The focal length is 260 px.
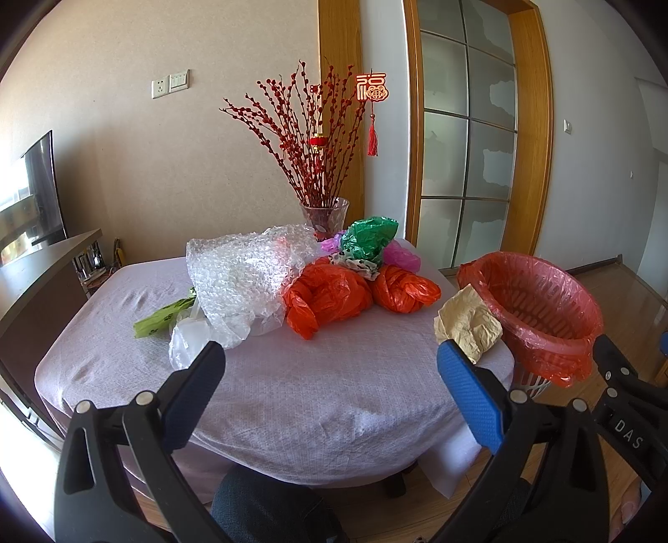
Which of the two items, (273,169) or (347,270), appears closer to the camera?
(347,270)

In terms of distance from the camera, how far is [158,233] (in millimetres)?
934

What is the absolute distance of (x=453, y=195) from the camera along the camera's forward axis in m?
1.383

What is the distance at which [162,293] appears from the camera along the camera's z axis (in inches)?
14.76

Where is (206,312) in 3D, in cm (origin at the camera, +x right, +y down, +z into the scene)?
(-13.1, 4.1, 24.4)

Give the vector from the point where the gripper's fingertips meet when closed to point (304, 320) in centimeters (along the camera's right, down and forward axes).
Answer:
(-2.9, 1.6, 13.8)

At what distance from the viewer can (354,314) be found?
307 millimetres

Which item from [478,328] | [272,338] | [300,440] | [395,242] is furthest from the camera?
[395,242]

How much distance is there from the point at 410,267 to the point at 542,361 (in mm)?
245

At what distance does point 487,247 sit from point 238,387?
1.870 meters

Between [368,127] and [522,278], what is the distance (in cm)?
76.4

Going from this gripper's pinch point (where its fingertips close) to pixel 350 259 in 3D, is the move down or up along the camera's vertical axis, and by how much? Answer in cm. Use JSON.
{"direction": "up", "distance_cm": 5.3}

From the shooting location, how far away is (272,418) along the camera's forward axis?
19.4 centimetres

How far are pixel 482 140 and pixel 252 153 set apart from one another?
1321 millimetres

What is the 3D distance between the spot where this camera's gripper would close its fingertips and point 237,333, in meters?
0.143

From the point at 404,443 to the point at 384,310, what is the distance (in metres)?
0.172

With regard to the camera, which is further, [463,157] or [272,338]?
[463,157]

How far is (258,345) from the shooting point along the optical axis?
0.915ft

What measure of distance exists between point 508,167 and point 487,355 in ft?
5.500

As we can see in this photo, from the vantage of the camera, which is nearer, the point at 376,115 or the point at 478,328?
the point at 478,328

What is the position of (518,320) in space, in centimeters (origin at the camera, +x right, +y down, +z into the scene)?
(24.8, 6.4, 27.2)

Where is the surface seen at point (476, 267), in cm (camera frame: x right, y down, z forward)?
(25.2, -1.1, 39.9)

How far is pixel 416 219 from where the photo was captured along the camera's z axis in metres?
1.087

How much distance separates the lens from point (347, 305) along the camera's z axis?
292 millimetres

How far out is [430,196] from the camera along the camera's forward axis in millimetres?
1372

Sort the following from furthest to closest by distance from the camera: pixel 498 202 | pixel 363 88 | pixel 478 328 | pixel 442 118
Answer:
pixel 498 202 > pixel 442 118 > pixel 363 88 > pixel 478 328

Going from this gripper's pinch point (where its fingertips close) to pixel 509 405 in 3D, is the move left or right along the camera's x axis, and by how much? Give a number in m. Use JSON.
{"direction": "right", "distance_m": 0.057}
